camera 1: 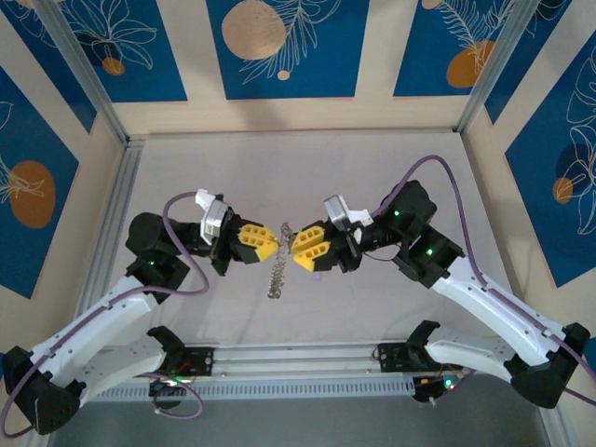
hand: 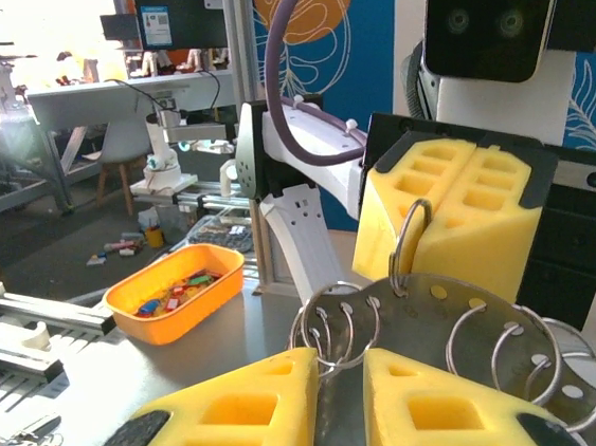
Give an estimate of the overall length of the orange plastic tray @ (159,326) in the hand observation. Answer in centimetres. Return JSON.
{"value_cm": 24.8}

